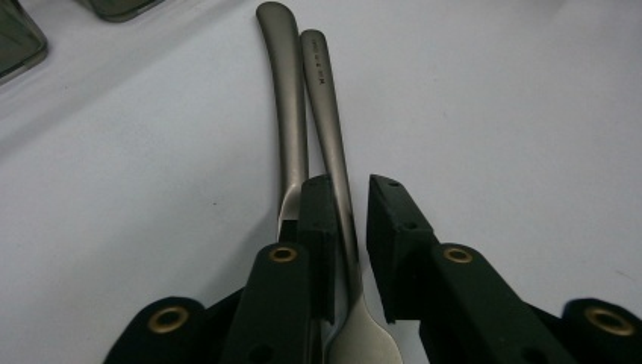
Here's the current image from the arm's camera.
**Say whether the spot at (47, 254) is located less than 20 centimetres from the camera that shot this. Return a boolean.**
True

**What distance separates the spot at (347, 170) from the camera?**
12.7 centimetres.

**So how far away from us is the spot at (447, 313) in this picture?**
6.1 centimetres.

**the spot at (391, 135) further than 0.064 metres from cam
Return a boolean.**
True

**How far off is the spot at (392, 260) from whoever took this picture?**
7.6 centimetres.

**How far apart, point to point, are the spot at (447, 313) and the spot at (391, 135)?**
8.8 centimetres.

